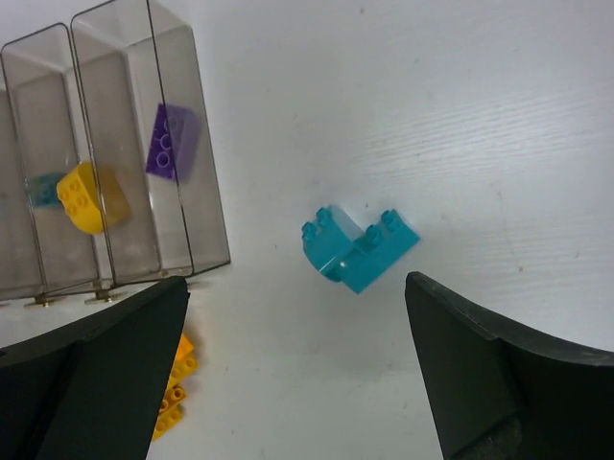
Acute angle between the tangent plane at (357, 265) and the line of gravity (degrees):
59 deg
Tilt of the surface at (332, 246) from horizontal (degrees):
14 deg
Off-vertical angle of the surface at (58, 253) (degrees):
90 deg
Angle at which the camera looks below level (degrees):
73 deg
